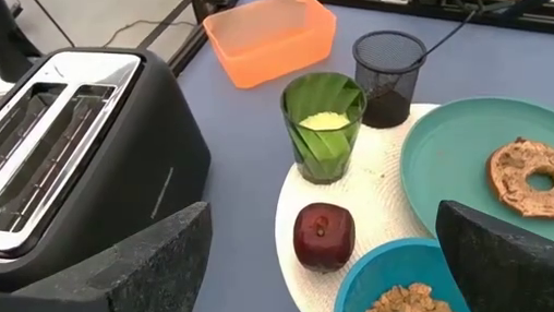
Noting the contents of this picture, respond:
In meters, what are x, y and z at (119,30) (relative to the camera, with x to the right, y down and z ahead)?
(-0.994, -0.799, 2.291)

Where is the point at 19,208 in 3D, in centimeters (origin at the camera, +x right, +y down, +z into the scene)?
(-17.5, 3.6, 24.9)

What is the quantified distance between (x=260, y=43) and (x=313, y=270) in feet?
1.372

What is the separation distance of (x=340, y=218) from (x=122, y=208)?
0.189 m

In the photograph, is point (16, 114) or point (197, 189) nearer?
point (16, 114)

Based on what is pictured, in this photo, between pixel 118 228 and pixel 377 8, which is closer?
pixel 118 228

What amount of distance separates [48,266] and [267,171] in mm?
273

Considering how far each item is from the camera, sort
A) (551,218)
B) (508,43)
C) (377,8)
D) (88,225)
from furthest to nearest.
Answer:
(377,8), (508,43), (551,218), (88,225)

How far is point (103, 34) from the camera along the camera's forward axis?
2.275 m

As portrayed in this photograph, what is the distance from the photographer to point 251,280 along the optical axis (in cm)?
38.2

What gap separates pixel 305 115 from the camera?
0.423m

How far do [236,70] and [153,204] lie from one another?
268 millimetres

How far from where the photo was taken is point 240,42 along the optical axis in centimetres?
60.6

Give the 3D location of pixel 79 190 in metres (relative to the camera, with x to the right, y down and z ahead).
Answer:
(-0.139, 0.024, 0.256)

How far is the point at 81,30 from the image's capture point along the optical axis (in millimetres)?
2334

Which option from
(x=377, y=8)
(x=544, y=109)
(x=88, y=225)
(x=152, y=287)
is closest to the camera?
(x=152, y=287)

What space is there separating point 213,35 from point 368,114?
288mm

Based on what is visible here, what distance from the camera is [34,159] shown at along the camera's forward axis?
0.275 m

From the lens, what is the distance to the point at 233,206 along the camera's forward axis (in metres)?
0.440

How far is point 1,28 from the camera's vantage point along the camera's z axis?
1958 millimetres

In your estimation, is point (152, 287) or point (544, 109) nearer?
point (152, 287)

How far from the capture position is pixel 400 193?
0.421 metres

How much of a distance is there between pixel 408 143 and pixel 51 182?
365 mm
